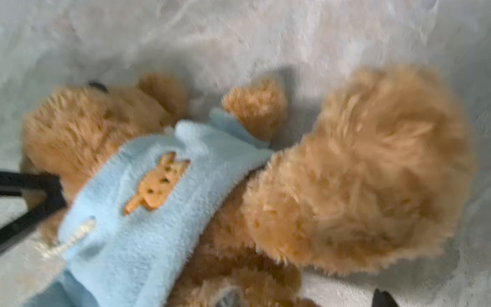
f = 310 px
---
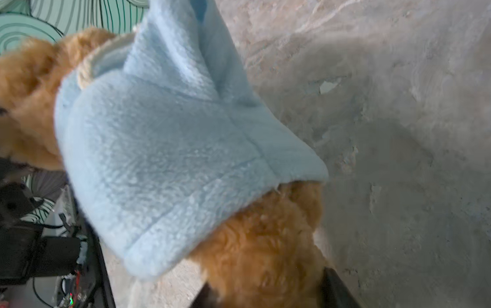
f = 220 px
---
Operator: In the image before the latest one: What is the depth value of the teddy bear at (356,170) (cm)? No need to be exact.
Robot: The range from the camera to the teddy bear at (356,170) is 12 centimeters.
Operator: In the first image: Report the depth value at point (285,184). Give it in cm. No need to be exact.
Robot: Point (285,184) has a depth from the camera of 14 centimeters.
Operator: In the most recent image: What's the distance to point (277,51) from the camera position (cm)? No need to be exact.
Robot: Point (277,51) appears at a camera distance of 31 centimeters.
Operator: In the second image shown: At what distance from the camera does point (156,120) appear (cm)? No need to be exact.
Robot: The depth at point (156,120) is 9 centimeters.
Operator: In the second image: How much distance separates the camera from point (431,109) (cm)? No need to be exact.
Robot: Point (431,109) lies at roughly 17 centimeters from the camera.
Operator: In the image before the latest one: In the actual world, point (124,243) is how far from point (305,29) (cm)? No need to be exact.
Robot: Point (124,243) and point (305,29) sit about 19 centimeters from each other.
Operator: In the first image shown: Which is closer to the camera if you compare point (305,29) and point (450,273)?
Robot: Checking point (305,29) against point (450,273), the one with less depth is point (450,273).
